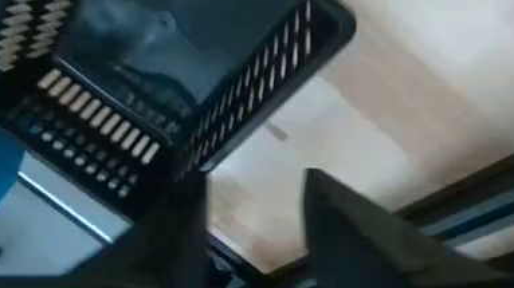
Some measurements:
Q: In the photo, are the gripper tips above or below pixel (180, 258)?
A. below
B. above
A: B
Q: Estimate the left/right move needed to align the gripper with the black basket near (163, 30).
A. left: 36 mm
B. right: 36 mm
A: A
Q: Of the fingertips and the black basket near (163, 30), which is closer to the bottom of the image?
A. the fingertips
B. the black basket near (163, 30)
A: A
